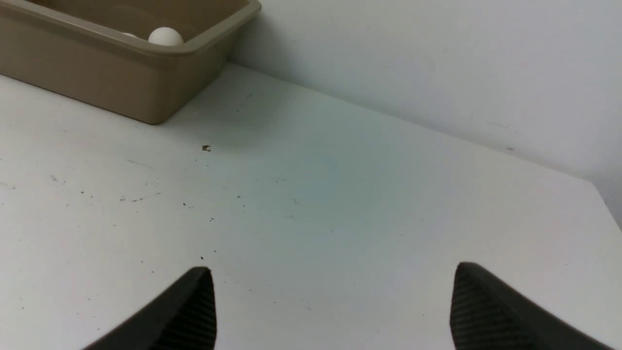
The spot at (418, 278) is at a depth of 35.4 cm.
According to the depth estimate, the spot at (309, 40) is 55.9 cm from the camera.
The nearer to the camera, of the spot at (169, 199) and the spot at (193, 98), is the spot at (169, 199).
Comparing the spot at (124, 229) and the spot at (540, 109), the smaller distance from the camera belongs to the spot at (124, 229).
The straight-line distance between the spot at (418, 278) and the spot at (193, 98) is 31.1 cm.
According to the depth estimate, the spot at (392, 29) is 53.3 cm from the camera.
